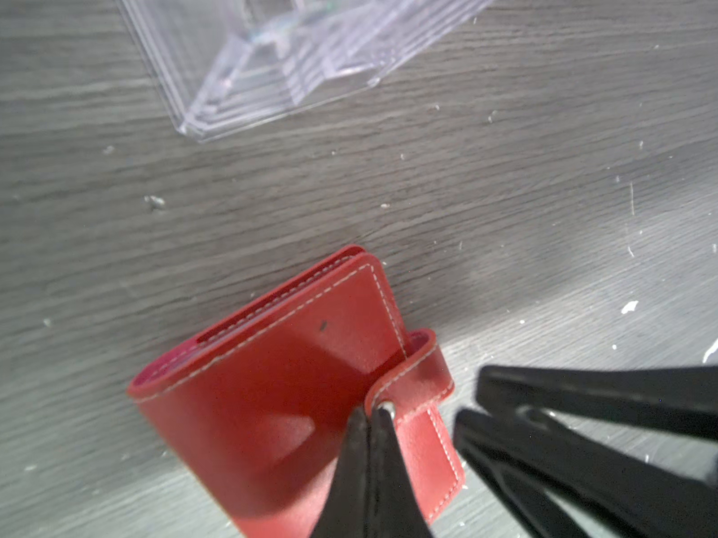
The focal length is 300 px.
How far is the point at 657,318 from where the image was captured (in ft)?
0.579

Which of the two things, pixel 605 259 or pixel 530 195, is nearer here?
pixel 530 195

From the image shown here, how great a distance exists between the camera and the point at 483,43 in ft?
0.352

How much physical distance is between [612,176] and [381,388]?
5.77 inches

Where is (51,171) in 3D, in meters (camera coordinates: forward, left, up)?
(0.075, 0.076, 0.023)

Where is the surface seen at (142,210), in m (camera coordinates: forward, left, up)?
(0.083, 0.059, 0.015)

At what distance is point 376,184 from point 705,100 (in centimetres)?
19.7

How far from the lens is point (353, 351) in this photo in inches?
3.65

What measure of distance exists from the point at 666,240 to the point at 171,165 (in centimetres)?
23.9

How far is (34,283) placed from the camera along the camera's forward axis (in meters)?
0.078

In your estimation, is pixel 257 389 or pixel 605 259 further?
pixel 605 259

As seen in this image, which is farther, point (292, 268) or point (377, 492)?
point (292, 268)

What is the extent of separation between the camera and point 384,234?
0.356 ft

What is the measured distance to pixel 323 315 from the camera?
0.088 meters

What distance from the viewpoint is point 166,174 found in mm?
83

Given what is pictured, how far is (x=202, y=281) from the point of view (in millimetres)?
91
